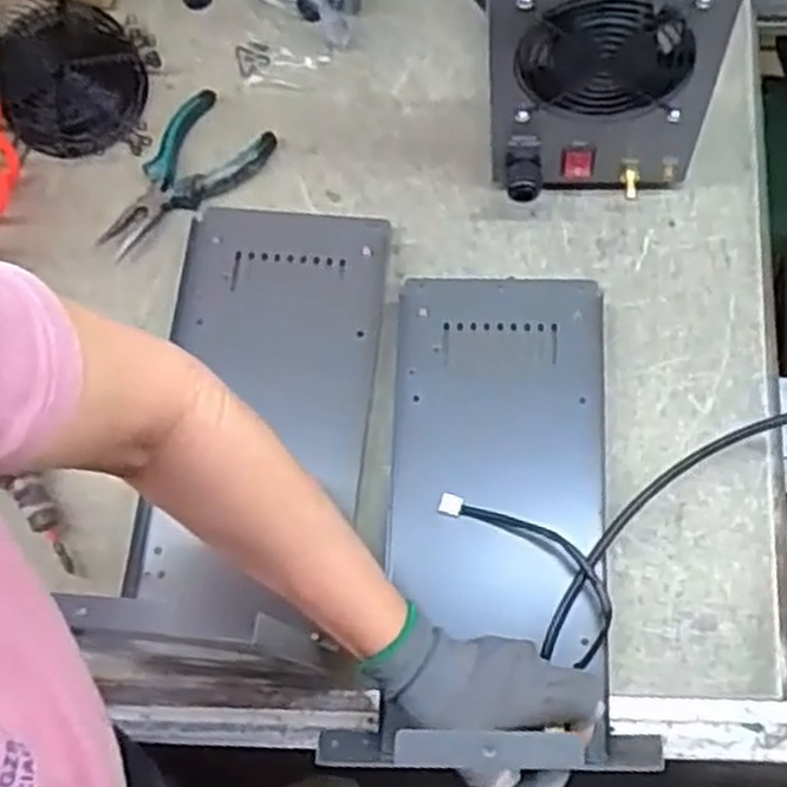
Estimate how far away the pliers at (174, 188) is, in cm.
73.7
